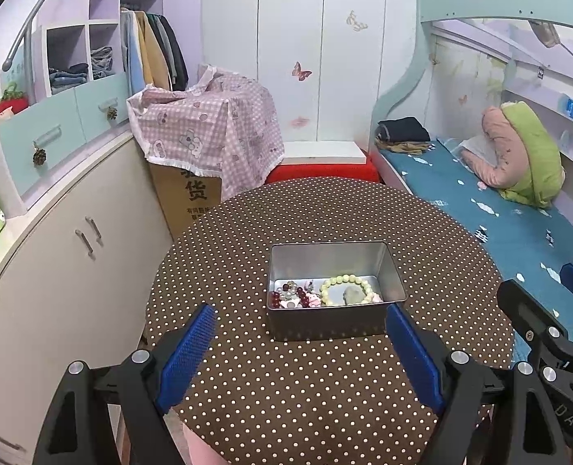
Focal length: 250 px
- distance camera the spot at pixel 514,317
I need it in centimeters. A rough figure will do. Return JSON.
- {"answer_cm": 9}
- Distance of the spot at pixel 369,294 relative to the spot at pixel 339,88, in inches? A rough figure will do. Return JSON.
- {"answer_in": 62}
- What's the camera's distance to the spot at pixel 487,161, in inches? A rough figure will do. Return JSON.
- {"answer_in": 46}
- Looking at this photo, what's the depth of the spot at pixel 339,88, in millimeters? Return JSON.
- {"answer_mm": 1481}
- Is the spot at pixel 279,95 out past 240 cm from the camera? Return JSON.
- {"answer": false}
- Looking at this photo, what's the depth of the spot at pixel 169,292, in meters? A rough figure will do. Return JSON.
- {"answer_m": 0.34}
